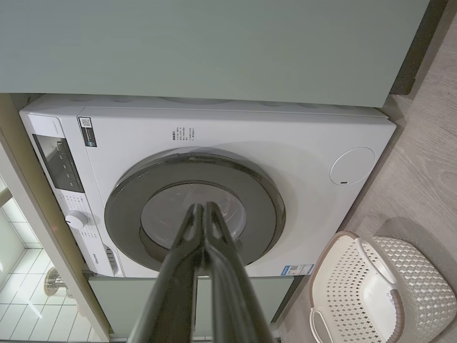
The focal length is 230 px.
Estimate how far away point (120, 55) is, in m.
0.407
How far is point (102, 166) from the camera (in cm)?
53.4
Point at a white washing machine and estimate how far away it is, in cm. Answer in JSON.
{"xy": [144, 156], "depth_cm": 52.1}
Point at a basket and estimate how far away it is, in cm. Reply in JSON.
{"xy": [383, 299], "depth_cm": 56.4}
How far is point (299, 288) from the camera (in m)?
0.943
